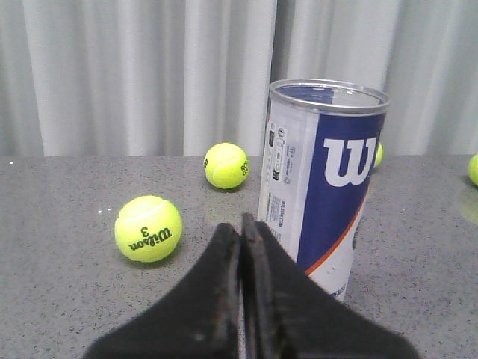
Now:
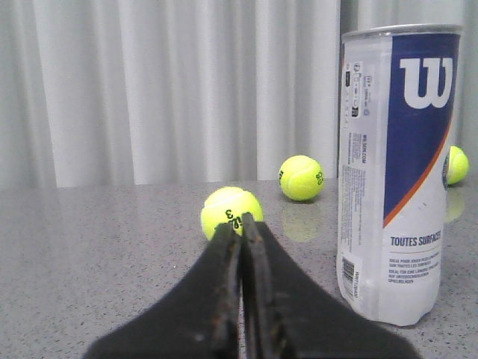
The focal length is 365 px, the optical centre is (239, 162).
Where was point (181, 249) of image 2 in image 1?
[93, 259]
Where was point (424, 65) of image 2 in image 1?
[348, 146]
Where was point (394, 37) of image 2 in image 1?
[321, 116]
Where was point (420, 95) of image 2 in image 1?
[340, 174]
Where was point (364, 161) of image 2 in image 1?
[280, 225]
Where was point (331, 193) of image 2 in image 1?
[256, 178]
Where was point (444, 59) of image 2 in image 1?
[368, 140]
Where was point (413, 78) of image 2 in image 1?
[335, 159]
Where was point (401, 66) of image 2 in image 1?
[325, 145]
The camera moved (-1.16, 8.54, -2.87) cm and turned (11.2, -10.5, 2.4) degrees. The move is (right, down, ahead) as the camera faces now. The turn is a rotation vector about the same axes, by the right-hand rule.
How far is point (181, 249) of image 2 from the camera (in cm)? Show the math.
Match in image 1: (93, 259)
Lens distortion: small
Corrected for the turn = (93, 259) rotated by (-11.2, 10.5, -2.4) degrees = (164, 338)
Disparity in y = 338 − 249 = 89 px
Pixels from centre = 338 − 162 = 176 px
Depth = (focal length × move down − pixels from centre × move ahead) ÷ disparity = (365 × 8.54 − 176 × (-2.87)) ÷ 89 = (3117.1 − (-505.12)) ÷ 89 = 3622.22 ÷ 89 = 40.7 cm
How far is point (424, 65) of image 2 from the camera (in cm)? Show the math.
Match in image 1: (348, 146)
Lens distortion: small
Corrected for the turn = (348, 146) rotated by (-11.2, 10.5, -2.4) degrees = (428, 213)
Disparity in y = 213 − 65 = 148 px
Pixels from centre = 213 − 162 = 51 px
Depth = (focal length × move down − pixels from centre × move ahead) ÷ disparity = (365 × 8.54 − 51 × (-2.87)) ÷ 148 = (3117.1 − (-146.37)) ÷ 148 = 3263.47 ÷ 148 = 22.1 cm
